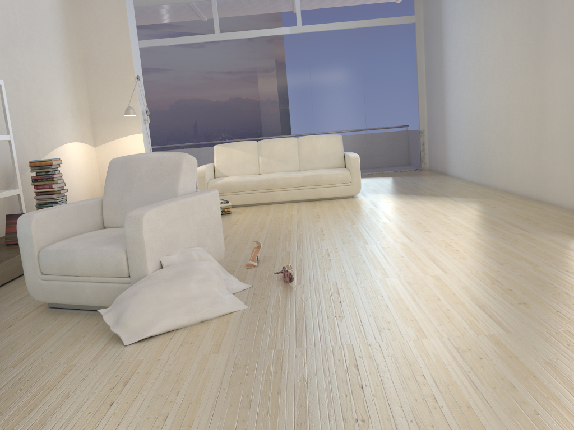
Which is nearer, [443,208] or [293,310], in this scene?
[293,310]

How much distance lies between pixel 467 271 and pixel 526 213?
2017mm

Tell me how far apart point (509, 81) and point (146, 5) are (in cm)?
670

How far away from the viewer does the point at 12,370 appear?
7.02 ft

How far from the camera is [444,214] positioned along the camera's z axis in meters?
4.90

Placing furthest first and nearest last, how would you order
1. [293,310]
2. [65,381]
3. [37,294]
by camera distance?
[37,294] > [293,310] > [65,381]

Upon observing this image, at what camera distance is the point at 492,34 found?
605 cm

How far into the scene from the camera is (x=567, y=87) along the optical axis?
448cm

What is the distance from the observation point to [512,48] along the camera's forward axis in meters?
5.53

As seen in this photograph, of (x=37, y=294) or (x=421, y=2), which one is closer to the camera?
(x=37, y=294)

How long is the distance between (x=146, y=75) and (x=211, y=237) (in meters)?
11.5

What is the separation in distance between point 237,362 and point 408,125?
8.21 metres

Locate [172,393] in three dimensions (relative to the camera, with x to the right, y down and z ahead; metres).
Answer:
(-0.42, 0.66, 1.83)

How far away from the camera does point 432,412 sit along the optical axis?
1.57m

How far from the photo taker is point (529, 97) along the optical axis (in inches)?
206

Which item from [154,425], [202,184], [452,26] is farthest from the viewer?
[452,26]

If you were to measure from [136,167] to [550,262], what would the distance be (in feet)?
8.84

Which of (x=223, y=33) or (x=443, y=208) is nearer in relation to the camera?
(x=443, y=208)

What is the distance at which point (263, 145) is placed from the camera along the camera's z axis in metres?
7.13

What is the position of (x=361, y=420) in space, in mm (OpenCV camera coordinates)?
(233, 646, 1559)

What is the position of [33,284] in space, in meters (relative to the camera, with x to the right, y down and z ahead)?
(-1.50, 0.41, 2.95)

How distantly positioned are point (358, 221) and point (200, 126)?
10.7m

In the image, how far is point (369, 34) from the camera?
9.24 metres
